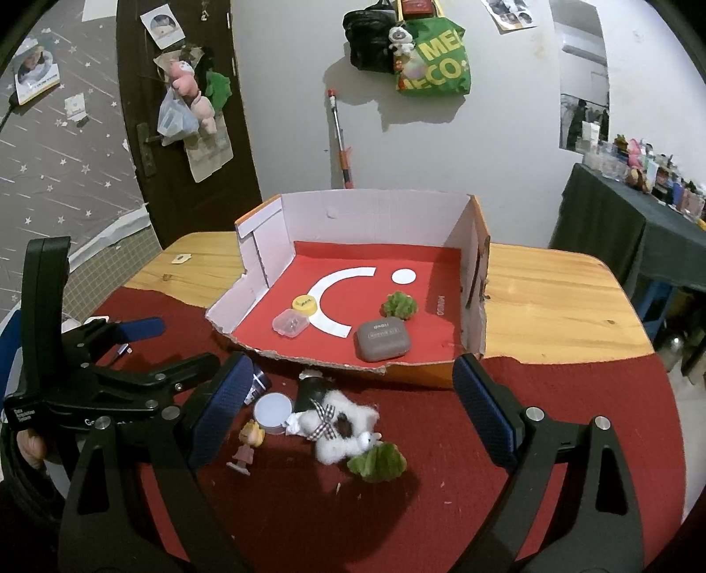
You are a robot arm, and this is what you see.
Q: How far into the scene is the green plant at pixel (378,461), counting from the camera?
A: 153mm
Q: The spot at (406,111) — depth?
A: 1148mm
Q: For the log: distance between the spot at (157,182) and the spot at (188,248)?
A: 805mm
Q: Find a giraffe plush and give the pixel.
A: This image doesn't seem to have a giraffe plush in it.
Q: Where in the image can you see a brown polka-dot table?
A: The camera can't see the brown polka-dot table from here.
